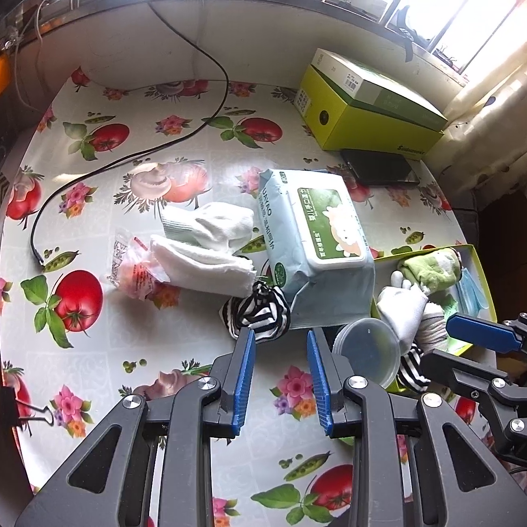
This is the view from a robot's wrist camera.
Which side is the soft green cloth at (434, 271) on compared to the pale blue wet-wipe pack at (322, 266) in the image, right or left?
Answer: right
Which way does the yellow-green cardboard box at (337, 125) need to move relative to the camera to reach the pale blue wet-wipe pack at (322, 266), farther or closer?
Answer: closer
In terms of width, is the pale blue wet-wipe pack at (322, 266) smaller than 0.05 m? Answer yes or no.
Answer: No.
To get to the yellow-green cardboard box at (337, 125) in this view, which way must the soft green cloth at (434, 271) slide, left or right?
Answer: left
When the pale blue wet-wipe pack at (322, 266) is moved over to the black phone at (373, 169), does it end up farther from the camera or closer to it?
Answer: farther
